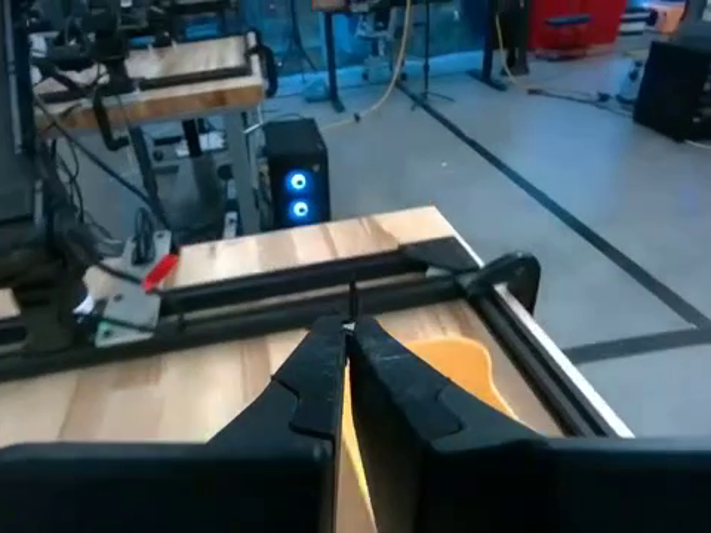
What's the spatial distance between the surface at (x=653, y=366) and the surface at (x=584, y=233) (meters)? Answer: ~0.79 metres
please estimate depth for the black frame rail at (x=328, y=282)
[meters] Answer: ~0.47 metres
From this vantage point, how far off is the surface at (x=485, y=28) (meters)? Answer: ~4.33 metres
is the surface at (x=584, y=233) behind the surface at (x=701, y=458) depth-wise Answer: Yes
Depth of the surface at (x=185, y=105) from the viewer (meters)? Answer: ~1.25 metres
Of the surface at (x=653, y=366) and the surface at (x=645, y=116), which has the smaller depth? Answer: The surface at (x=653, y=366)
